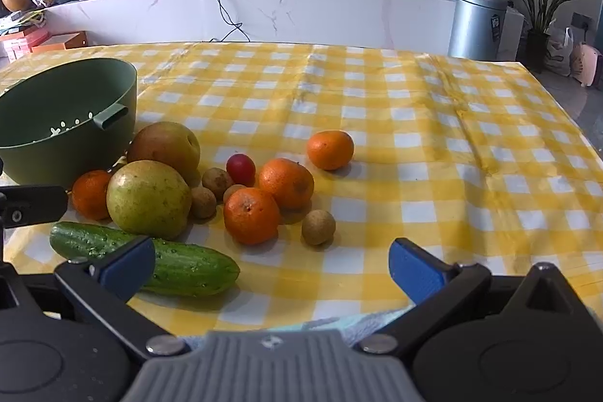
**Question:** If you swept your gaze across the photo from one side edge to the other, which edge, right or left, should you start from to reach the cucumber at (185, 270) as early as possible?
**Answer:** left

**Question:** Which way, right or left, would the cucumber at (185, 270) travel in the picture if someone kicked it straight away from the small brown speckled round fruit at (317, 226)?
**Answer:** left

